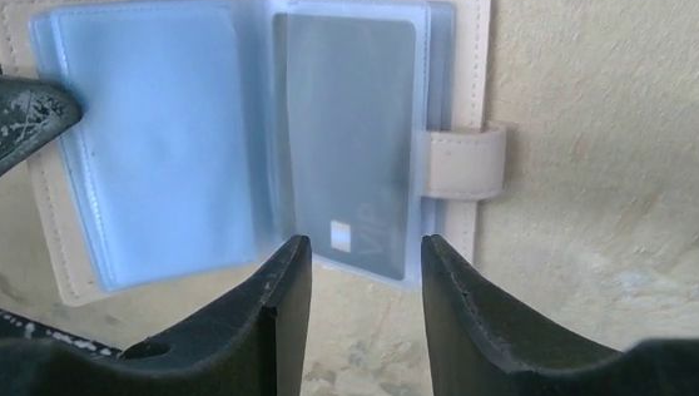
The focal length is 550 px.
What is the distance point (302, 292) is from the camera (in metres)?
0.129

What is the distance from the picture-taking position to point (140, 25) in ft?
0.536

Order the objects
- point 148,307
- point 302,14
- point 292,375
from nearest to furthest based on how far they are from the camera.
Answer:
1. point 292,375
2. point 302,14
3. point 148,307

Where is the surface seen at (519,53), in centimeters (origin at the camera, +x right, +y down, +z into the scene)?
(5.2, -4.4, 16.2)

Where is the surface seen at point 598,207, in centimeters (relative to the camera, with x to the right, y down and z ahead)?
(8.0, 0.3, 17.1)

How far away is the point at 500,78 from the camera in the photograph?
0.548ft

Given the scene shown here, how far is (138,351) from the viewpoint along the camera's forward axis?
7.5 cm

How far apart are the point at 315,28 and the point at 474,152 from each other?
63 mm

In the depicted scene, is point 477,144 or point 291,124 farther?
point 291,124

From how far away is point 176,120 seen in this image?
0.177 metres

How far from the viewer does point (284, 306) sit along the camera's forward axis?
0.103 metres

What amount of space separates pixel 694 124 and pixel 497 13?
0.065 m

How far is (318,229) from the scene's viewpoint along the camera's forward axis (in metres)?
0.197

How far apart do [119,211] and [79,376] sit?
0.152m

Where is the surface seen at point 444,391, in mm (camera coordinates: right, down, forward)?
(19, 39, 108)

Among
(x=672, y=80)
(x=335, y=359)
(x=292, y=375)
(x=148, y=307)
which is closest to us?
(x=292, y=375)

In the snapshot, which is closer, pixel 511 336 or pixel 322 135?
pixel 511 336

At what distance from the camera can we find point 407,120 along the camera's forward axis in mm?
166

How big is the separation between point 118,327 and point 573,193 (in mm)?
228

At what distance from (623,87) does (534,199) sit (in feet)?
0.145

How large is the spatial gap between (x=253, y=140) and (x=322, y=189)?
0.096 ft

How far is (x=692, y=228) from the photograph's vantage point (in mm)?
163
